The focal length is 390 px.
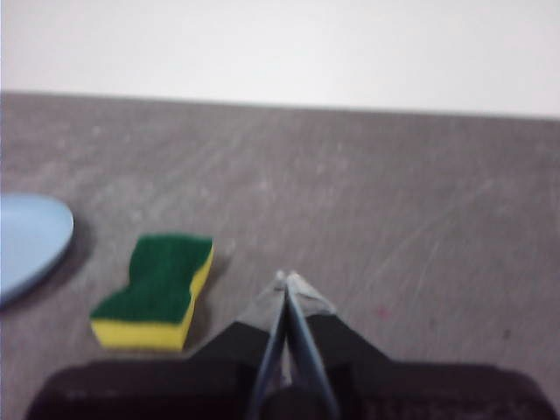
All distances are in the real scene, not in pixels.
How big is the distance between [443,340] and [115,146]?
1.787 ft

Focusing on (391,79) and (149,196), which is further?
(391,79)

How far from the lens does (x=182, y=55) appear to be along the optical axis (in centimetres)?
79.3

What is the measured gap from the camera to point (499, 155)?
0.571 meters

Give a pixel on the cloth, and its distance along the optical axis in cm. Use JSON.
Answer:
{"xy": [157, 290], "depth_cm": 29.8}

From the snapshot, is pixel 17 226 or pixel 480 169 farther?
pixel 480 169

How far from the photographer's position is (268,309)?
10.4cm

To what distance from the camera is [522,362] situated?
278mm

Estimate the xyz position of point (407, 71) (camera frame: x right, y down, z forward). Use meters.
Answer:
(0.219, -0.251, 0.723)

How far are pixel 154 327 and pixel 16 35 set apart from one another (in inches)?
34.40

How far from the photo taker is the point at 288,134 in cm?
66.3

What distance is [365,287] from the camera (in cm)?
34.4

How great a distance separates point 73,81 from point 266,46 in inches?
17.72

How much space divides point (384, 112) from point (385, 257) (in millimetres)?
446

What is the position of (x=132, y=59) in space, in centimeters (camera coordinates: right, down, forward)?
(-31.9, -30.8, 81.8)

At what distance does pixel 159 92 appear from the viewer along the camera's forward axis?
84.6 cm

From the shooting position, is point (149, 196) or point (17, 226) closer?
point (17, 226)

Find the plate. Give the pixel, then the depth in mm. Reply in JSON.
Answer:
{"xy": [31, 241], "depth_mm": 403}

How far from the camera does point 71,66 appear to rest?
2.806 ft
